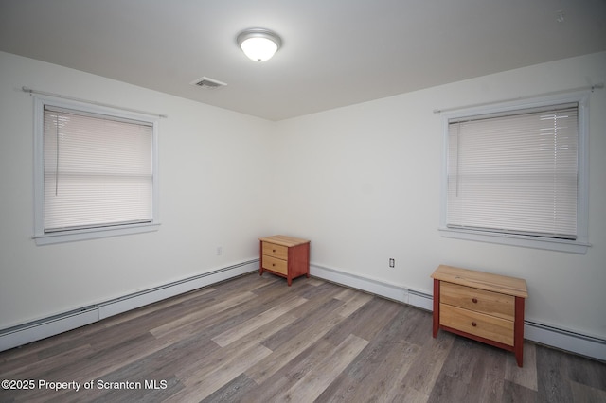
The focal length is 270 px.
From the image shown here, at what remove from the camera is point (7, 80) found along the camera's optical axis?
7.64ft

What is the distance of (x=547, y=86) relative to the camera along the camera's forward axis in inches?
95.7

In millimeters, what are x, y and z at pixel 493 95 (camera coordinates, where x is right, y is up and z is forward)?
(1863, 1040, 2676)

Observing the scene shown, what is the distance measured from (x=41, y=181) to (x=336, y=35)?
9.48 feet

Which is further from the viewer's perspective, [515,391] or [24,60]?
[24,60]

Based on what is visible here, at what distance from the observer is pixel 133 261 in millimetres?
3127

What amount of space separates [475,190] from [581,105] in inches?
40.9

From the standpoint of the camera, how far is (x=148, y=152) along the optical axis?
10.7ft

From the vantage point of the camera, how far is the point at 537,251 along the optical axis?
2514 mm

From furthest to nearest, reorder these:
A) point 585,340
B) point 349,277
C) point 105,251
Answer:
point 349,277, point 105,251, point 585,340

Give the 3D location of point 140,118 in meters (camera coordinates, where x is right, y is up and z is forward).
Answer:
(-1.86, 0.95, 3.13)

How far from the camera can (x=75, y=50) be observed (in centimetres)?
228

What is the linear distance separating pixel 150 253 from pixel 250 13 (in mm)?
2783

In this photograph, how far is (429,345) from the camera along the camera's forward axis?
2.47m

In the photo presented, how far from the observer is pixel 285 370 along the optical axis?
6.99 feet

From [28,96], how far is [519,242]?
4.67m

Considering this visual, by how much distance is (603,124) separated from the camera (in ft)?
7.30

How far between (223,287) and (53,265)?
1.85m

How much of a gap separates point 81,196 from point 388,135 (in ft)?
11.3

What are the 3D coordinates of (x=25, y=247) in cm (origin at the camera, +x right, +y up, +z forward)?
(-249, -41, 245)

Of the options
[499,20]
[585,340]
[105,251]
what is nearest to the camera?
[499,20]

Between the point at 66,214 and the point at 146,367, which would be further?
the point at 66,214

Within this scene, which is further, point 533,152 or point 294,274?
point 294,274
